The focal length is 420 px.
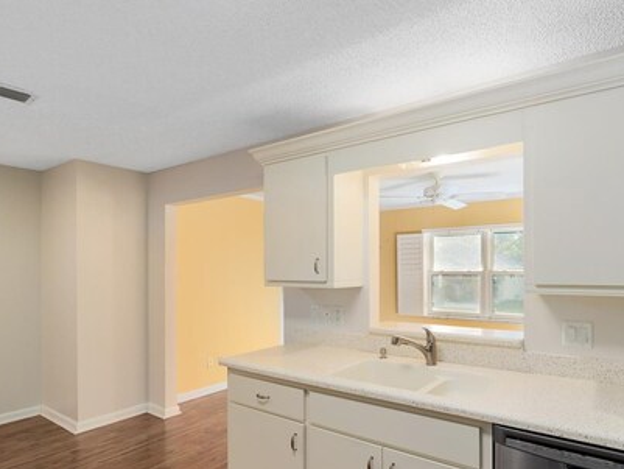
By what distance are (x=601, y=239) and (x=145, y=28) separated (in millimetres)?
1995

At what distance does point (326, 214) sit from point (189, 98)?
3.29 feet

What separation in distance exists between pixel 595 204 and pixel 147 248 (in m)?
4.03

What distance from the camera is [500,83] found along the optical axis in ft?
6.90

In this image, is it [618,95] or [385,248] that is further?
[385,248]

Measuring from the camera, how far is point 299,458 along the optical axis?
2.07 meters

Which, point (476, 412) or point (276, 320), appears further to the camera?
point (276, 320)

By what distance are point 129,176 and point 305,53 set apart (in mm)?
2985

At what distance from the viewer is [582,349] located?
1.80m

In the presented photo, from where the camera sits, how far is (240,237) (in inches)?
209

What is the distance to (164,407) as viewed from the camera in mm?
4129

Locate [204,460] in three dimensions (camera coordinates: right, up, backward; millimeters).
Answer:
(-799, -1721, -3179)

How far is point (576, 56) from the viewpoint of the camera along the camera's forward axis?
186 cm

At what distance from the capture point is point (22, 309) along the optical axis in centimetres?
434

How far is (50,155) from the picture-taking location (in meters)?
3.90

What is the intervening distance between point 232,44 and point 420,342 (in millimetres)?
1755

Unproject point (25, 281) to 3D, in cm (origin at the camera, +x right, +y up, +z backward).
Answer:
(-271, -48, -438)

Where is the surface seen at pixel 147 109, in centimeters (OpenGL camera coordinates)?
(-97, 73, -276)

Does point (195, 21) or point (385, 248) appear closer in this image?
point (195, 21)

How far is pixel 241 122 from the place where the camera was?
292 cm

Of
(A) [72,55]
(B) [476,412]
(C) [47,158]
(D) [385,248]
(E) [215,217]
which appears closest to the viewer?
(B) [476,412]

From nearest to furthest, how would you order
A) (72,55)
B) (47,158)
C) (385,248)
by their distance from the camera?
(72,55) < (47,158) < (385,248)

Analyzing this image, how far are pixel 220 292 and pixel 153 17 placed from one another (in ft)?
12.0
